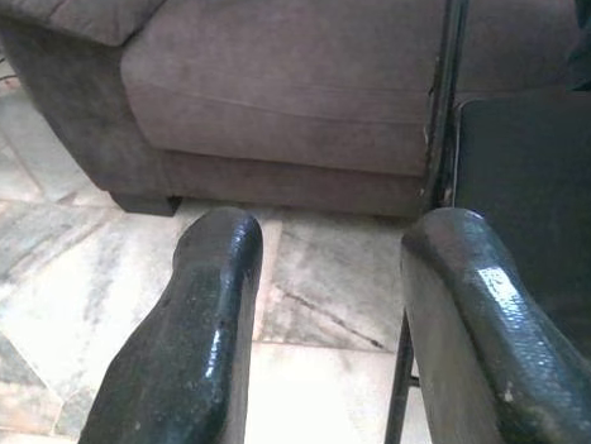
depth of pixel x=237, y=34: 0.701 m
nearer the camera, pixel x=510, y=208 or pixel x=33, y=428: pixel x=510, y=208
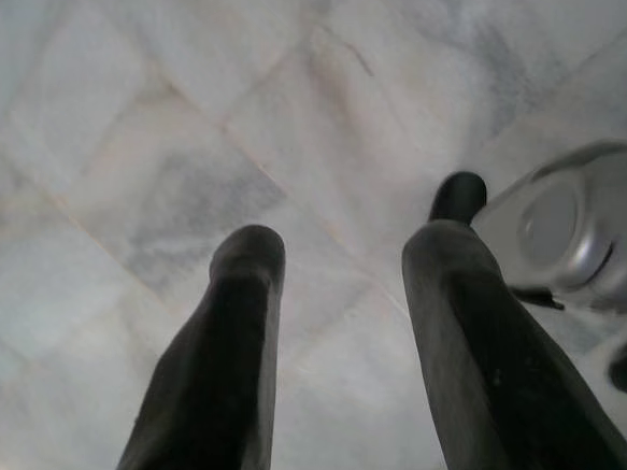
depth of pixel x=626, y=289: 0.217 m
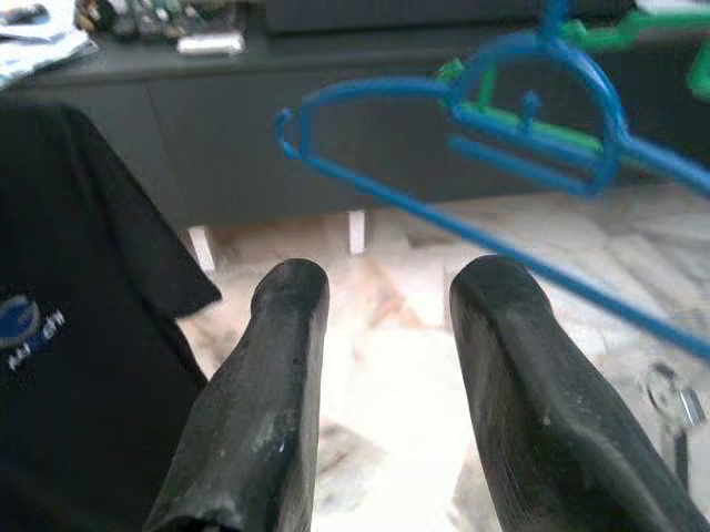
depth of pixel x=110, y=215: 0.340 m
